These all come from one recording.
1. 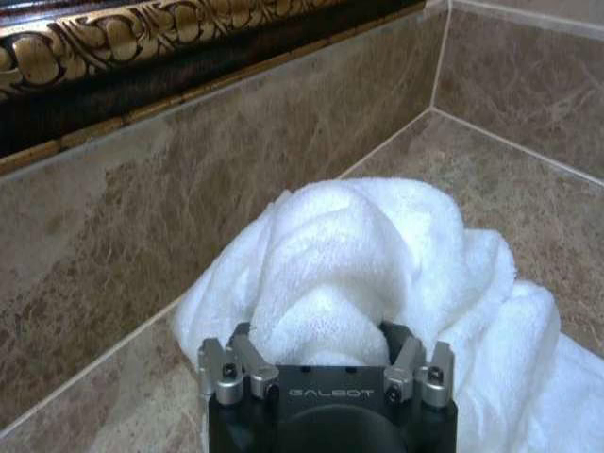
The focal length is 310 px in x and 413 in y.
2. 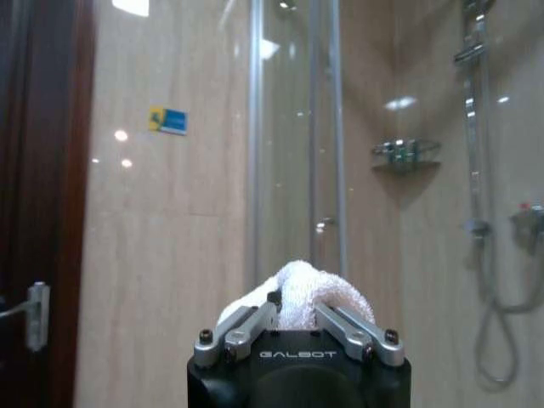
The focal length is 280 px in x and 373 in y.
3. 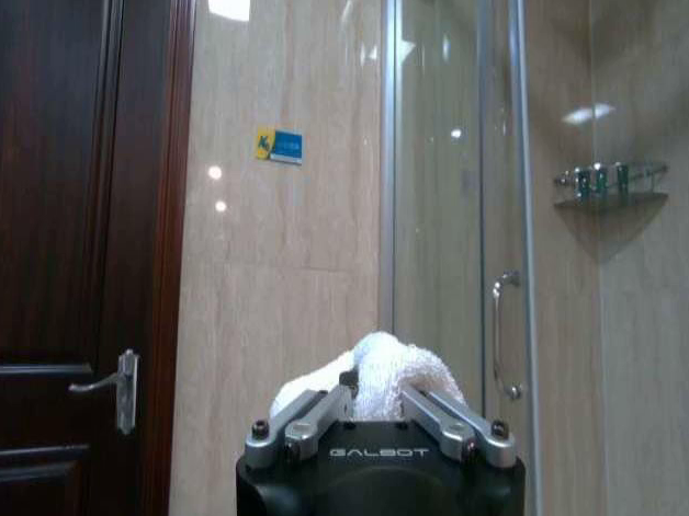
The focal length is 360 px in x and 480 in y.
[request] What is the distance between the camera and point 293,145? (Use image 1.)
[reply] Estimated at 341 mm.
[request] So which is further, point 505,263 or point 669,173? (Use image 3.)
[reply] My answer is point 669,173.
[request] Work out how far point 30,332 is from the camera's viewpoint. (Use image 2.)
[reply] That's 804 mm.
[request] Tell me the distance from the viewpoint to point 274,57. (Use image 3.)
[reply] 947 mm or so.
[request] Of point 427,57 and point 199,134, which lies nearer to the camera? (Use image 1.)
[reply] Looks like point 199,134.
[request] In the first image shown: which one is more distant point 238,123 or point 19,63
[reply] My answer is point 238,123.
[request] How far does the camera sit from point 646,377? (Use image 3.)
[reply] Roughly 1073 mm.
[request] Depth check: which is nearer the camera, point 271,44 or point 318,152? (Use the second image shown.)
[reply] Point 318,152, by the look of it.
